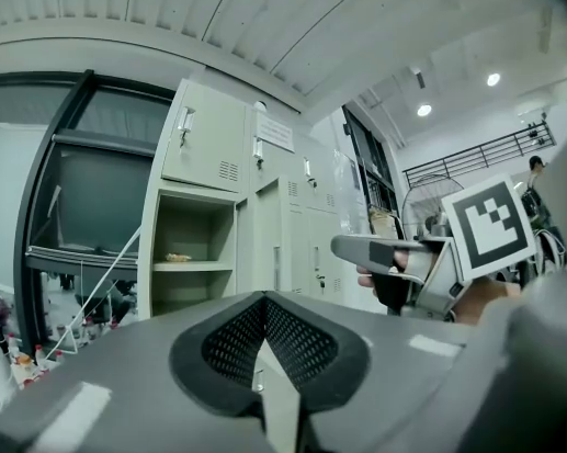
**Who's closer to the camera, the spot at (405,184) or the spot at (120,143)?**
The spot at (120,143), I think.

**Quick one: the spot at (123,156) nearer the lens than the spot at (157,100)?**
yes

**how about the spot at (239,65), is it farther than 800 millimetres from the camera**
yes

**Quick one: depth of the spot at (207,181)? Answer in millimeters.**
About 467 millimetres from the camera.

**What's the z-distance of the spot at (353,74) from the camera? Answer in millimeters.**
Approximately 1106 millimetres.

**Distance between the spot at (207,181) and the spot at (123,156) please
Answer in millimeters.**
1010 millimetres or so.

